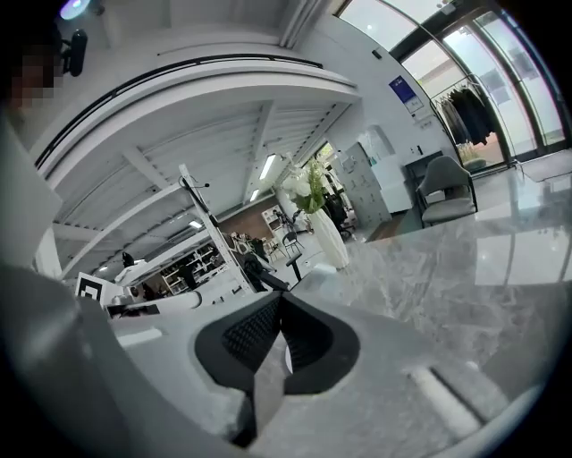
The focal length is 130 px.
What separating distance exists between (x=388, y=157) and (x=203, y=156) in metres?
3.232

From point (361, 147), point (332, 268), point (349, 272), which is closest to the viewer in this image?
point (349, 272)

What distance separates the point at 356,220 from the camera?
11.112 feet

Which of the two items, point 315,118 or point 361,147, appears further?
point 315,118

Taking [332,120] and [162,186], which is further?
[332,120]

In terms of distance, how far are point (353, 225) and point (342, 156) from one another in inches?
69.80

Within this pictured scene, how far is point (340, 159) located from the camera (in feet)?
8.829

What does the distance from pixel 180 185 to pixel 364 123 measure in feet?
10.880

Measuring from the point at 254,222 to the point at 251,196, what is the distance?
0.914m

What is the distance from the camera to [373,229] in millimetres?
2602

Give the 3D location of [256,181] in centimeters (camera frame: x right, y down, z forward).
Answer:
(-87.6, -148.0, 413.8)

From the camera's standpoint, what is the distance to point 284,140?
9.953 feet

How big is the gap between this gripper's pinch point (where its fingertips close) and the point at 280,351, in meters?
0.257

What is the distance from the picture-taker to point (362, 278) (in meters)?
0.321

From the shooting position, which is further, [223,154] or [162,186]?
[223,154]

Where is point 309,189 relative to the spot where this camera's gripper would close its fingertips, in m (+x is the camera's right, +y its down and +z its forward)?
(0.077, -0.156, 0.245)

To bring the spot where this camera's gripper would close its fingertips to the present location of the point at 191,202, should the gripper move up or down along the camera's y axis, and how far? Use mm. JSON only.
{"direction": "up", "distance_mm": 317}

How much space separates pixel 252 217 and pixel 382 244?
4.546 m

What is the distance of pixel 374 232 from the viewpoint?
244.2 cm

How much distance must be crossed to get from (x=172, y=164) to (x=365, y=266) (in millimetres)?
2702

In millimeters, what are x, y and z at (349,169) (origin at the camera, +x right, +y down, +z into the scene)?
(1434, -1257, 2627)

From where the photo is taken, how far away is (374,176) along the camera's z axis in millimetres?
2280

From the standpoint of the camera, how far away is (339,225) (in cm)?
351.0

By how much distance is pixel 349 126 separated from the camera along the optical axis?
244.7 centimetres

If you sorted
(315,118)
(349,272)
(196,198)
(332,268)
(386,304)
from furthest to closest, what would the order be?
1. (315,118)
2. (196,198)
3. (332,268)
4. (349,272)
5. (386,304)

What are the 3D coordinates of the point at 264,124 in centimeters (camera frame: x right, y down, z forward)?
(-29.9, -165.8, 186.7)

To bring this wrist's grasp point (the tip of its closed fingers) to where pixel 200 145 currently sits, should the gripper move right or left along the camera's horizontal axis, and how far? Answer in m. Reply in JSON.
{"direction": "left", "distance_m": 1.304}
